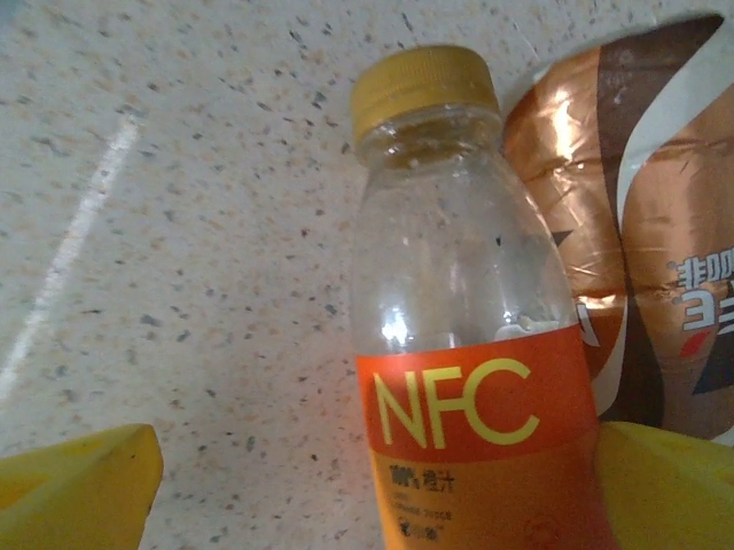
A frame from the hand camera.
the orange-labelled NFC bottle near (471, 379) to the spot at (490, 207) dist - 0.040 m.
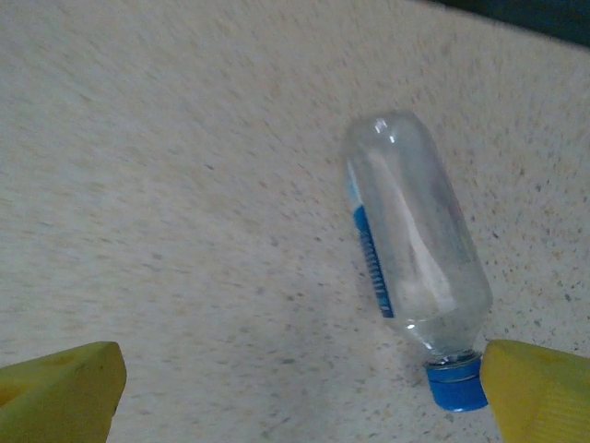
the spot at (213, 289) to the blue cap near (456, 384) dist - 0.150 m.
